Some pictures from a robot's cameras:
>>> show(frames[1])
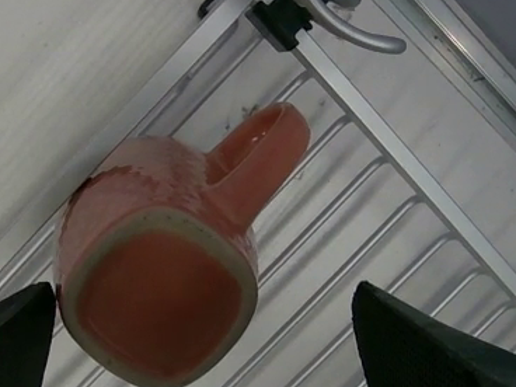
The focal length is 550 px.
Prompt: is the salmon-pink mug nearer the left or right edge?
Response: left

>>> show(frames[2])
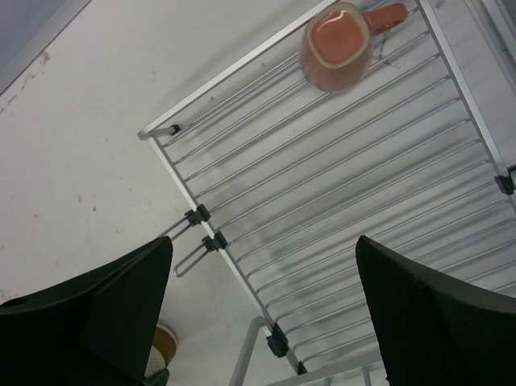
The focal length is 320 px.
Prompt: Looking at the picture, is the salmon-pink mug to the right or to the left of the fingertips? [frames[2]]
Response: right

